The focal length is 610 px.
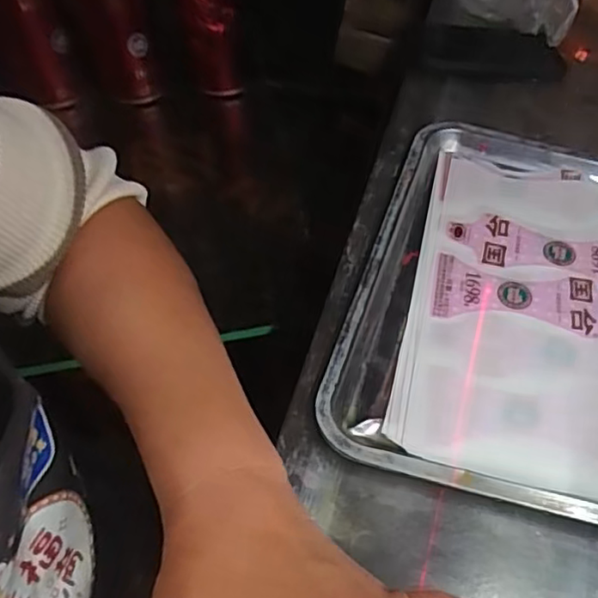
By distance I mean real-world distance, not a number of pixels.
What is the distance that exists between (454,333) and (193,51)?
1.965 ft

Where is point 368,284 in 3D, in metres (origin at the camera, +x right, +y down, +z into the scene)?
(0.052, -0.008, 0.437)

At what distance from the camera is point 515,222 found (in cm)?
50.0

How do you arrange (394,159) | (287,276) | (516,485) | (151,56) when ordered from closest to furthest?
(516,485) < (394,159) < (287,276) < (151,56)

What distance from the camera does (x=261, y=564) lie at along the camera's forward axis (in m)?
0.20

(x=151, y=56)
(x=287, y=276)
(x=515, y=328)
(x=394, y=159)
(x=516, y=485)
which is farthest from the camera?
(x=151, y=56)

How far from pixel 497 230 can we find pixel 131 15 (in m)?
0.57

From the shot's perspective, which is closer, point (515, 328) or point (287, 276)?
point (515, 328)

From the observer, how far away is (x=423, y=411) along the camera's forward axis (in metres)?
0.37

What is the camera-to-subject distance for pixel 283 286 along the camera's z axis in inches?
26.63

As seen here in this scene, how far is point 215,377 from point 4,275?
113mm

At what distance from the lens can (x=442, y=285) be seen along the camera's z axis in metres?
0.45

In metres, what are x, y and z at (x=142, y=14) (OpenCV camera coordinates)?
(-0.176, -0.333, 0.840)

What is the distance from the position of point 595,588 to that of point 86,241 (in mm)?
330

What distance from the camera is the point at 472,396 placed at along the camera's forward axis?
38.3 centimetres

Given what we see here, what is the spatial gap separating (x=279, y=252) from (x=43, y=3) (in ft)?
1.42

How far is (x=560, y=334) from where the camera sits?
1.374 ft

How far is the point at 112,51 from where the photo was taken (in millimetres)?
874

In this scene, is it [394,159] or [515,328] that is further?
[394,159]

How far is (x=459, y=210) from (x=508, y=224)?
42 mm

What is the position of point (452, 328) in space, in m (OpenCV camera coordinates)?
(0.111, 0.022, 0.423)

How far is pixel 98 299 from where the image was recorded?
30.6cm

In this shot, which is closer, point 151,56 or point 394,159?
point 394,159
